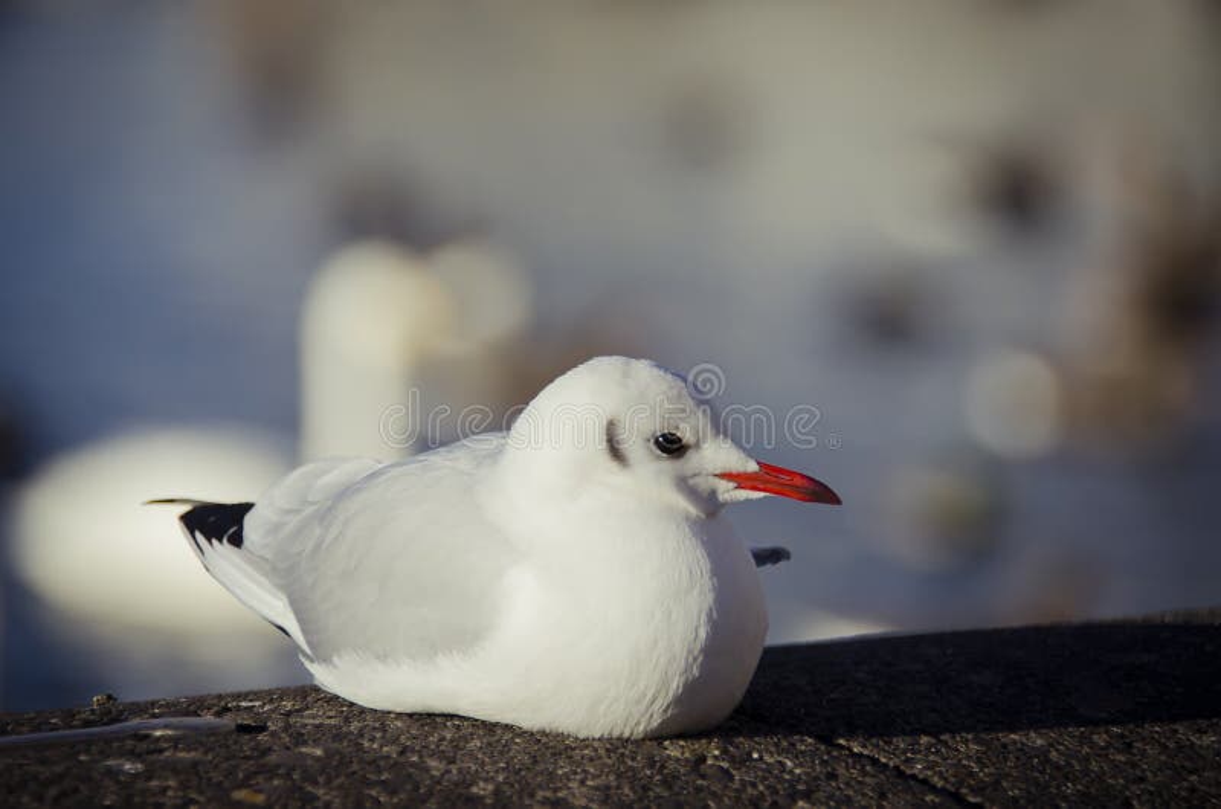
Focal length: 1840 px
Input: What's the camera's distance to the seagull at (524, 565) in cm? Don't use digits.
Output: Eighty-five centimetres
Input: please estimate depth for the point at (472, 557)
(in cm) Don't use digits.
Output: Eighty-six centimetres
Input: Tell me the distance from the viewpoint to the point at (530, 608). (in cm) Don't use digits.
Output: Eighty-three centimetres
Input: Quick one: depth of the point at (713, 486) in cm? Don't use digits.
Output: Eighty-seven centimetres
